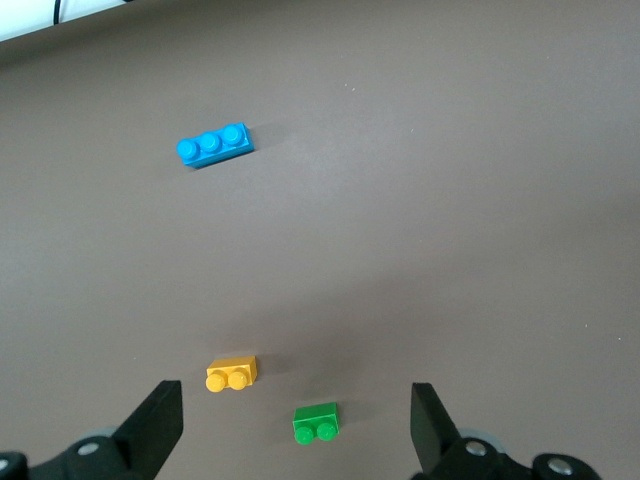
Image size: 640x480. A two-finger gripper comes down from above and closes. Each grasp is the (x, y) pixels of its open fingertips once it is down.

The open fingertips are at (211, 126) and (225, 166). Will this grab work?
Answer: Yes

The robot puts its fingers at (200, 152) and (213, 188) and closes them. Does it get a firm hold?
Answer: No

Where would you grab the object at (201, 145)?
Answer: [[212, 128], [224, 165]]

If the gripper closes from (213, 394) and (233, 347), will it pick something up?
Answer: Yes

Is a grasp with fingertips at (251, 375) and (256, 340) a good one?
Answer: No

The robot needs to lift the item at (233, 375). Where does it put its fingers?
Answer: [[232, 347], [233, 397]]

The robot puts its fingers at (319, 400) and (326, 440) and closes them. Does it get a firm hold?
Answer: Yes

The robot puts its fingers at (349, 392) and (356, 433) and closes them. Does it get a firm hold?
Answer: No

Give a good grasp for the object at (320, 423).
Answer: [[286, 423], [346, 416]]

